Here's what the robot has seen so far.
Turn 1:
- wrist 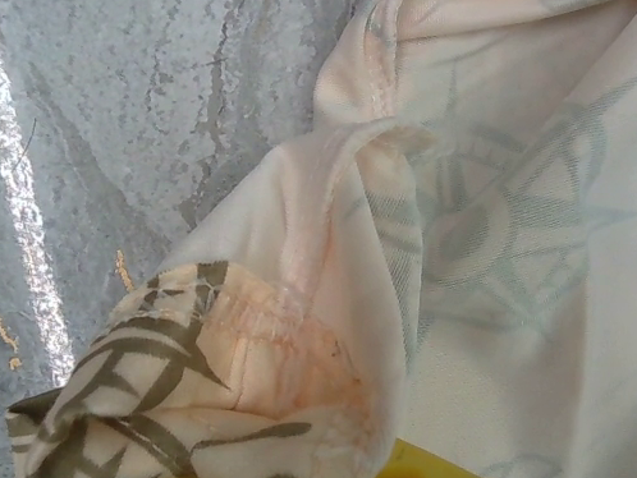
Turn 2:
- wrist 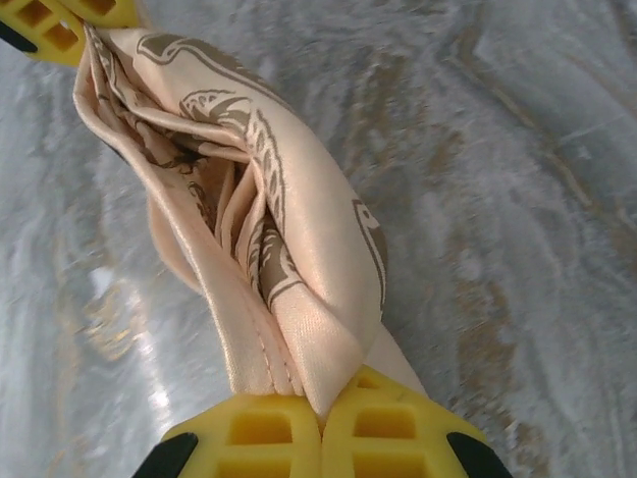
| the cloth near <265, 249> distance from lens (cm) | 8.5 |
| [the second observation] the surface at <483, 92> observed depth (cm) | 23.8 |
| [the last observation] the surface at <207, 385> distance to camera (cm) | 22.9 |
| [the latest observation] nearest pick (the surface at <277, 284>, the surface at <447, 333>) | surface at <277, 284> |
